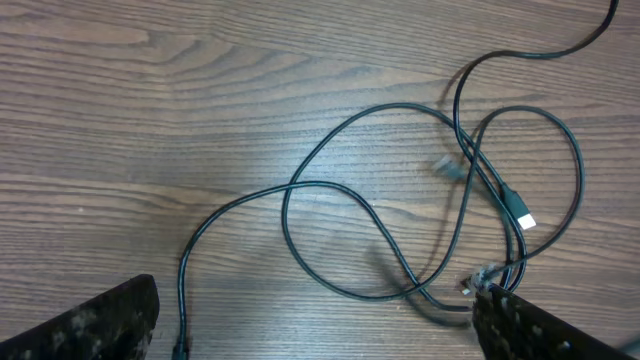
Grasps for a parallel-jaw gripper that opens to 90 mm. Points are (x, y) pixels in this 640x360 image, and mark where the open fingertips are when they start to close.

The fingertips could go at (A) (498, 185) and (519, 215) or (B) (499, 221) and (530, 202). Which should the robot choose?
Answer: B

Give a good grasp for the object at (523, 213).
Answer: [[497, 214], [525, 195]]

